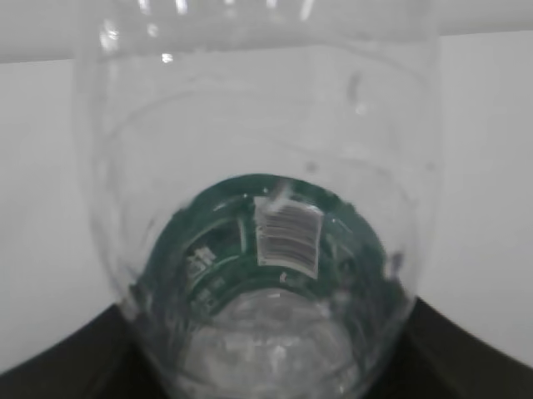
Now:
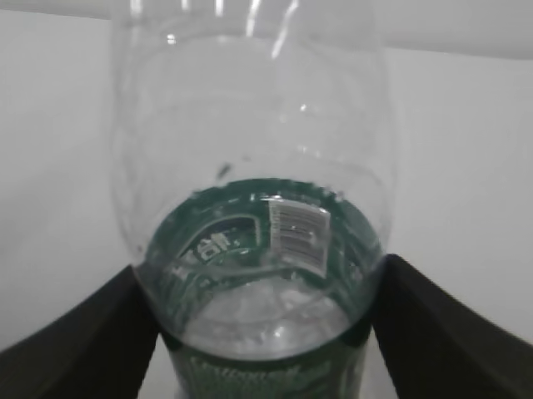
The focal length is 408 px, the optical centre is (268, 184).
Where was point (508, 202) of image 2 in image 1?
[453, 177]
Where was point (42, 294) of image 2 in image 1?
out of view
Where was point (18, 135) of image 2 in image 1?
out of view
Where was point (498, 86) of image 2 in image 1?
[430, 61]
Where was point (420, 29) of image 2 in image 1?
[346, 16]
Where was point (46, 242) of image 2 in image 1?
out of view
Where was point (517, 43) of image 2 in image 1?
[443, 15]
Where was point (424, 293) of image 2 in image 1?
on the gripper
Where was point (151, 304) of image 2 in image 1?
on the gripper
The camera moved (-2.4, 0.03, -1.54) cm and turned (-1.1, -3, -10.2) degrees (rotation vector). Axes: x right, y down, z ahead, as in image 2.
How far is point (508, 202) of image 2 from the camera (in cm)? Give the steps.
Match in image 1: (453, 177)
Lens distortion: small
Corrected for the turn = (453, 177) rotated by (1.1, 3, 10.2) degrees = (478, 205)
Parallax in x = 478 − 508 = -30 px
Pixels from centre = 478 − 268 = 210 px
Depth = (focal length × move right − pixels from centre × move ahead) / parallax = (408 × (-2.4) − 210 × (-1.54)) / (-30) = (-979.2 − (-323.4)) / (-30) = -655.8 / (-30) = 21.9 cm
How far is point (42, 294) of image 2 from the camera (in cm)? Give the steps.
Match in image 1: out of view, so can't triangulate
Estimated depth ≈ 19.3 cm
